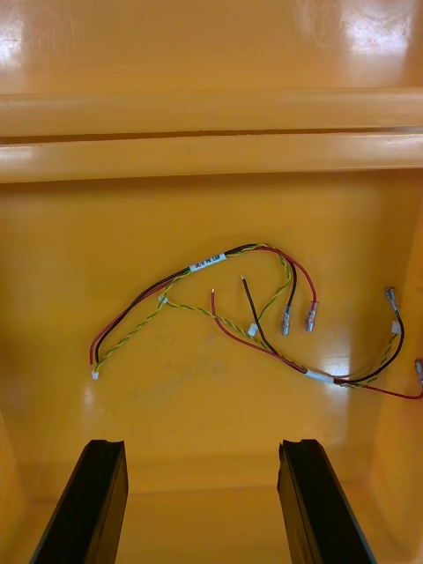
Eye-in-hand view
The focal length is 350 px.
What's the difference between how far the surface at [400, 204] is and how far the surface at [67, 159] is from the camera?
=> Estimated 7.9cm.
